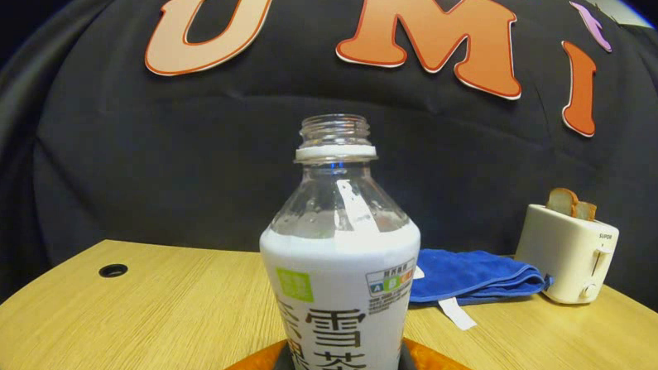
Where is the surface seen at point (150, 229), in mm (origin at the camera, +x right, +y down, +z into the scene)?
(-335, 77, 406)

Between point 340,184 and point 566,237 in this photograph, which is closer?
point 340,184

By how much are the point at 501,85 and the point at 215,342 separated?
0.593 meters

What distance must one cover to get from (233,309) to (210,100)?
347 millimetres

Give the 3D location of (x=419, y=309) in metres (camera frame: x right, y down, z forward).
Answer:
(0.108, 0.165, 0.269)

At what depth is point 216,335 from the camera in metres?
0.197

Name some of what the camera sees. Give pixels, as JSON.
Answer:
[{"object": "uncapped water bottle", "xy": [340, 314]}]

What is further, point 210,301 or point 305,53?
point 305,53

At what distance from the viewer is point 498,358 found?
162 mm

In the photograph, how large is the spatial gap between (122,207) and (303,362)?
498 mm

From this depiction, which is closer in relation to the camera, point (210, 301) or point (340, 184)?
point (340, 184)

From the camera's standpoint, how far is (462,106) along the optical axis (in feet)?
1.271

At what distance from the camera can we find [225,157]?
39.4cm

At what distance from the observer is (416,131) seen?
1.291ft

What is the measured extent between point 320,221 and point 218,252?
40.3 cm

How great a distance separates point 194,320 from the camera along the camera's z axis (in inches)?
8.51

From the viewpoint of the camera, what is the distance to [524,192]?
436mm

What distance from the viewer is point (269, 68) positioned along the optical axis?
1.230ft
